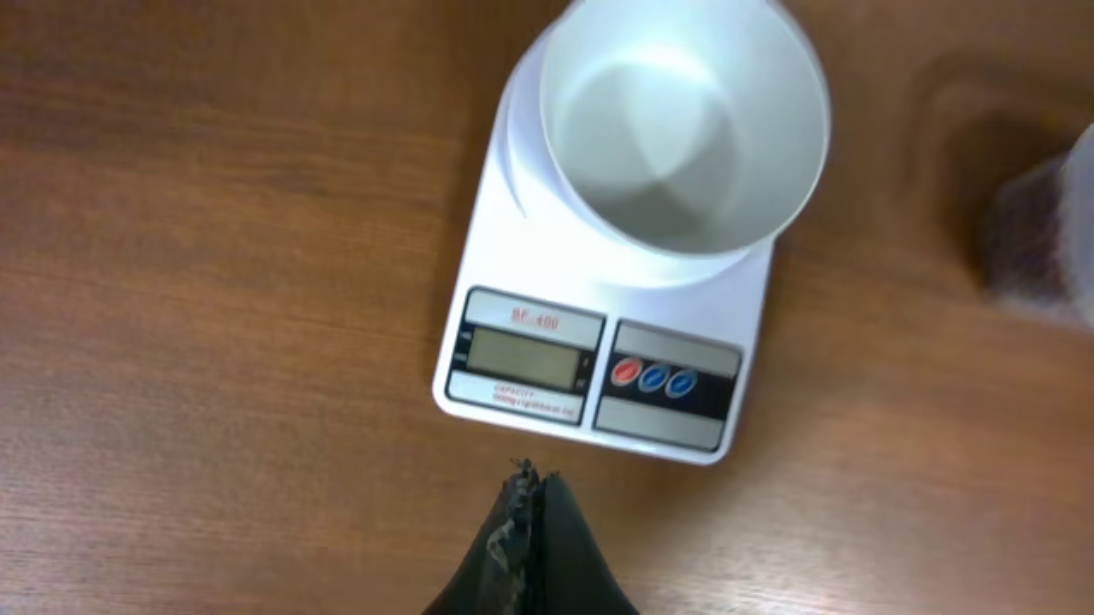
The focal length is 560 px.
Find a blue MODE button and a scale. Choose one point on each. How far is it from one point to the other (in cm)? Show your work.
Blue MODE button: pixel (686, 378), depth ≈ 27.6 cm
Scale: pixel (599, 347), depth ≈ 27.0 cm
Difference in the image plane ≈ 4.7 cm
Depth difference = 27.6 - 27.0 = 0.6 cm
Straight-line distance = sqrt(difference in the image plane^2 + depth difference^2) = sqrt(4.7^2 + 0.6^2) = 4.7 cm
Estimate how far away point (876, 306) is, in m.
0.318
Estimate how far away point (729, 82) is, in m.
0.255
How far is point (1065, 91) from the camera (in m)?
0.352
